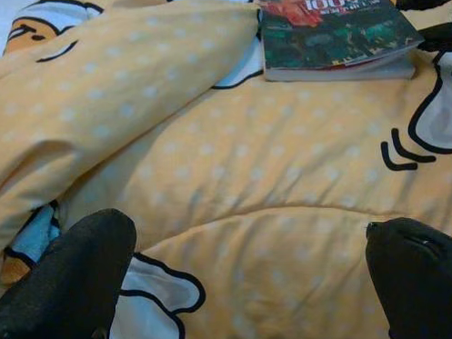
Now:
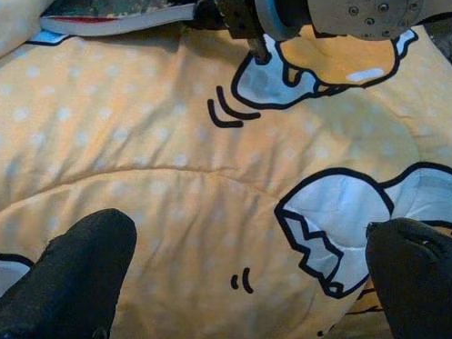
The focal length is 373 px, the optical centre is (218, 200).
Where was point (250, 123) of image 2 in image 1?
[425, 166]
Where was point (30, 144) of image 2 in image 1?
[212, 177]
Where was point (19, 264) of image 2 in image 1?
[188, 281]
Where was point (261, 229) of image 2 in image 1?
hidden
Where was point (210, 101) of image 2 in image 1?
[384, 143]
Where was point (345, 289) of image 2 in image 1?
out of view
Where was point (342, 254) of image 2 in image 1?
out of view
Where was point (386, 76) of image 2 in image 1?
out of view
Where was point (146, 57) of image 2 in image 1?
[319, 100]
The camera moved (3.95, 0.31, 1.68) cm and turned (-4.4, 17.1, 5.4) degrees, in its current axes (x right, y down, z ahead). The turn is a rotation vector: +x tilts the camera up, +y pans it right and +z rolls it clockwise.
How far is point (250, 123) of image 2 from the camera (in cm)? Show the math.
Same point in image 1: (425, 166)
Lens distortion: small
Corrected for the turn = (425, 166) rotated by (4.4, -17.1, -5.4) degrees = (293, 129)
Disparity in x = 293 − 250 = 43 px
Pixels from centre = 293 − 218 = 75 px
Depth = (focal length × move right − pixels from centre × move ahead) ÷ disparity = (373 × 3.95 − 75 × 1.68) ÷ 43 = (1473.35 − 126) ÷ 43 = 1347.35 ÷ 43 = 31.3 cm
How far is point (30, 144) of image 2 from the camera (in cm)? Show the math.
Same point in image 1: (212, 177)
Lens distortion: small
Corrected for the turn = (212, 177) rotated by (4.4, -17.1, -5.4) degrees = (92, 152)
Disparity in x = 92 − 30 = 62 px
Pixels from centre = 92 − 218 = -126 px
Depth = (focal length × move right − pixels from centre × move ahead) ÷ disparity = (373 × 3.95 − (-126) × 1.68) ÷ 62 = (1473.35 − (-211.68)) ÷ 62 = 1685.03 ÷ 62 = 27.2 cm
